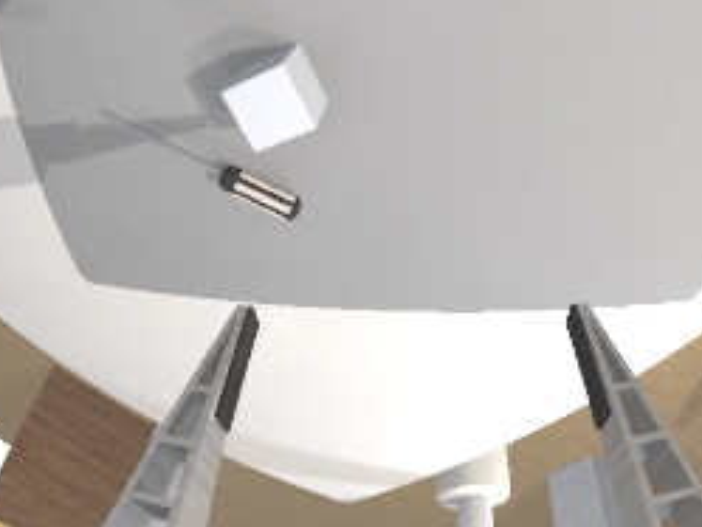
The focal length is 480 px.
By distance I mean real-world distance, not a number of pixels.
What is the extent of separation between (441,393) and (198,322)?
0.678ft

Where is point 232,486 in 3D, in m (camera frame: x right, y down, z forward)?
(-0.686, 1.281, 2.482)

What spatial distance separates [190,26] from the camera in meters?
0.211

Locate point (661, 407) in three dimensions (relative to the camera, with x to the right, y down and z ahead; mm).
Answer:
(1222, 652, 1607)

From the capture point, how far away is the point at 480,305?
31.7 centimetres

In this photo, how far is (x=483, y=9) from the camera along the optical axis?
0.620 ft

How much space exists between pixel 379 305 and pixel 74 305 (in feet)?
0.912

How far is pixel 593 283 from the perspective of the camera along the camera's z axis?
29.5 centimetres

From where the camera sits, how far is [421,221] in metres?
0.275

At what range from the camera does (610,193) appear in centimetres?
24.6

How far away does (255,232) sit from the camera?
29.6cm

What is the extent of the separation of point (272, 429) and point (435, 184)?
336 millimetres

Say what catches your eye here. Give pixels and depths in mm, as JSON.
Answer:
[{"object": "cube", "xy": [274, 100], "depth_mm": 199}, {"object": "screwdriver", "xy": [238, 181], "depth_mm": 255}]

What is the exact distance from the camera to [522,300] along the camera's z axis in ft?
1.018
